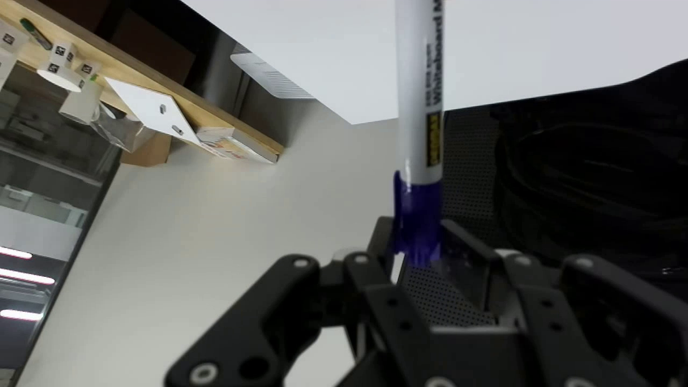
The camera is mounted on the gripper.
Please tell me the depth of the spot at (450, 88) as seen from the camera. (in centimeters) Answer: 58.5cm.
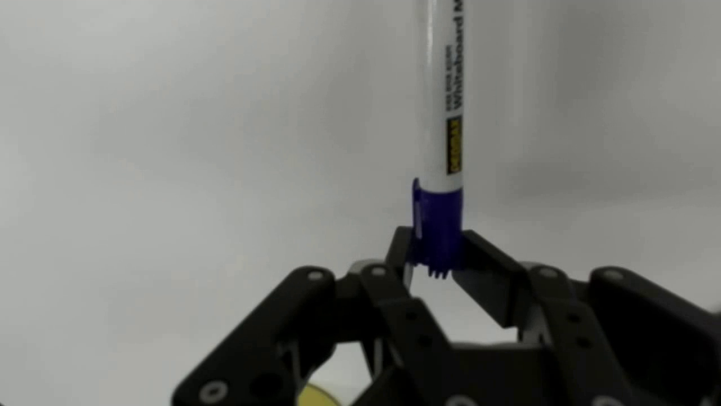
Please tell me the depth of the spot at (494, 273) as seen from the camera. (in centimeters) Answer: 13.2cm.
